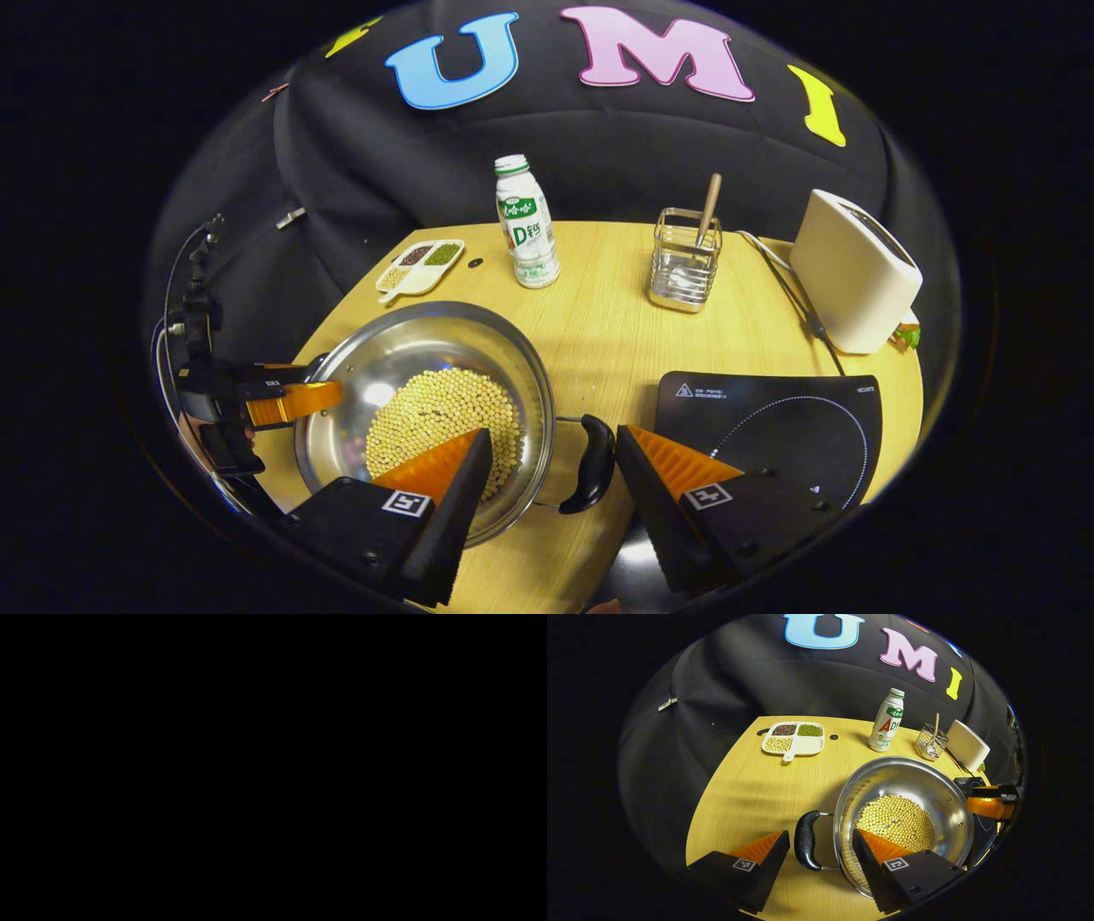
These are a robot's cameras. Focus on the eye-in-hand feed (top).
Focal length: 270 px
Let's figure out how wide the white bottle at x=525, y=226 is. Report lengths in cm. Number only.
6.0

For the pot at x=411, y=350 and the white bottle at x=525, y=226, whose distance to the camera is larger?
white bottle

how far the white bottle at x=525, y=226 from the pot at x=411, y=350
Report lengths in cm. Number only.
21.2

